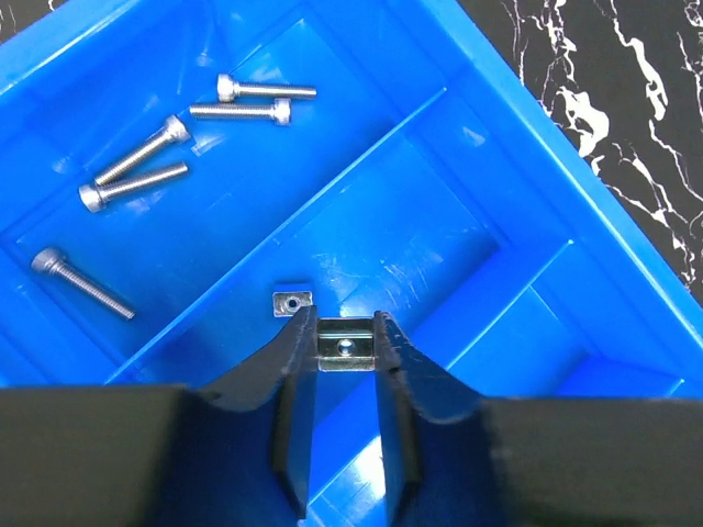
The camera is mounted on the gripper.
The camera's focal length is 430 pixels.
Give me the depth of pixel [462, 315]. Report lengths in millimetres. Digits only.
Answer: 196
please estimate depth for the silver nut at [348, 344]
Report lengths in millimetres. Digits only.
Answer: 135
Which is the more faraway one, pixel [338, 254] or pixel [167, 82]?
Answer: pixel [338, 254]
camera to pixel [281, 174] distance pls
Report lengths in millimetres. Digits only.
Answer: 215
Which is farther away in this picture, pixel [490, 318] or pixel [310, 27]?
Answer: pixel [310, 27]
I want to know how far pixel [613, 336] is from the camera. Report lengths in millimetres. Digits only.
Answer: 205
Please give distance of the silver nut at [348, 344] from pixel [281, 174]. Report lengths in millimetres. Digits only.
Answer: 112
